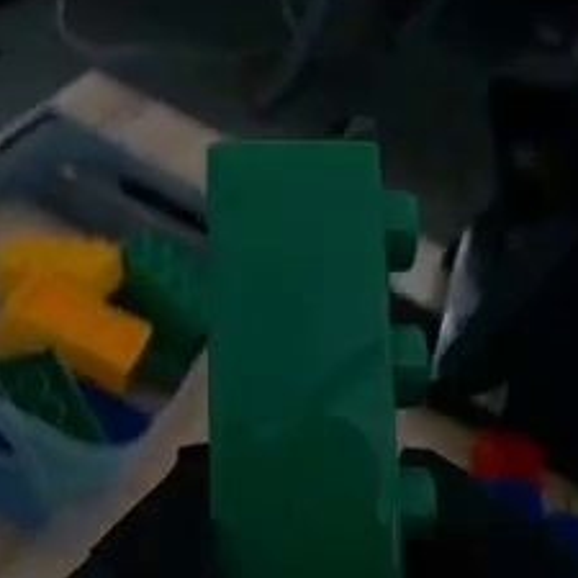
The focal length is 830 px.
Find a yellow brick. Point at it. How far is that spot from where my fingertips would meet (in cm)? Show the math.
Where the fingertips would meet: pixel (324, 496), depth: about 11.0 cm
Yellow brick: pixel (55, 317), depth: about 38.7 cm
Ahead = object depth - fingertip depth = 38.7 - 11.0 = 27.7 cm
Right of the fingertips: about -9.9 cm
Down from the fingertips: about -3.5 cm
Straight-line distance = sqrt(ahead^2 + right^2 + down^2) = sqrt(27.7^2 + (-9.9)^2 + (-3.5)^2) = 29.6 cm
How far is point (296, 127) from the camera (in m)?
2.516
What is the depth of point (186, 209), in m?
0.476
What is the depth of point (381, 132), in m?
2.674
